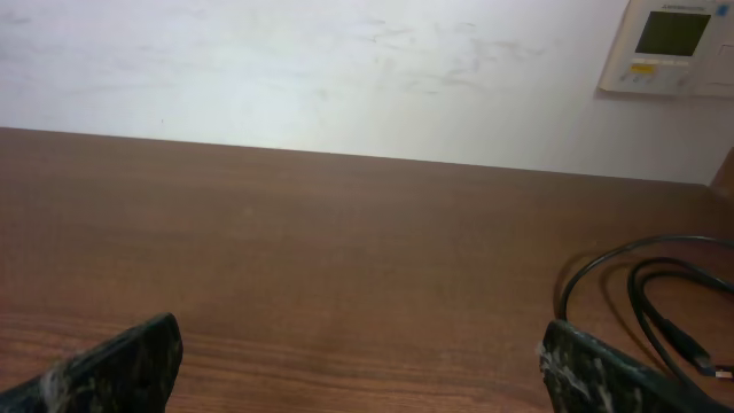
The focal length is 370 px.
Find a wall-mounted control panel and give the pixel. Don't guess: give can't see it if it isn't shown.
(669, 43)
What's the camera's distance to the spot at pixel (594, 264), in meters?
It's about 0.399 metres away.
